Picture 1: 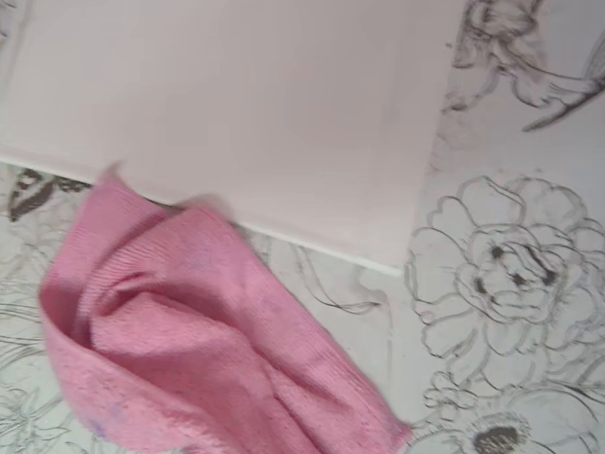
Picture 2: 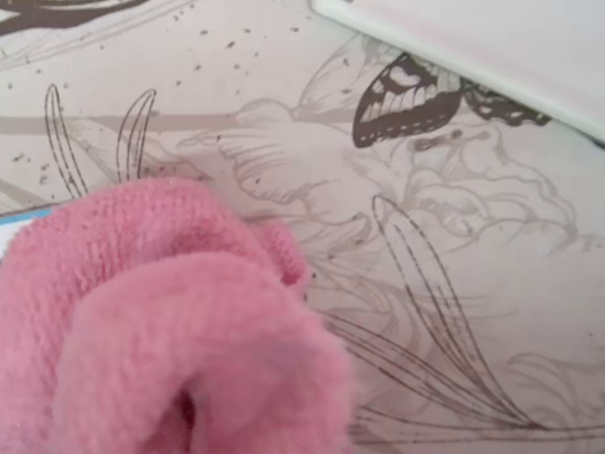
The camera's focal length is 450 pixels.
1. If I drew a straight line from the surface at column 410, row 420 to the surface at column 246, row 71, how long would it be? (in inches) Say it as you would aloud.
Four inches.
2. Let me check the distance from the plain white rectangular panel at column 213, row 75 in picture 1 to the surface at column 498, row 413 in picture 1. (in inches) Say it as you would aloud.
Nine inches.
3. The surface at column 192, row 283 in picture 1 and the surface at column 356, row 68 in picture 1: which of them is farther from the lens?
The surface at column 356, row 68 in picture 1.
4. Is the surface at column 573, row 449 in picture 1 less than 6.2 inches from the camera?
No.
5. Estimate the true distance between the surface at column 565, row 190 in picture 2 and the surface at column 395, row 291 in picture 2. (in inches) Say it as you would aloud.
Two inches.
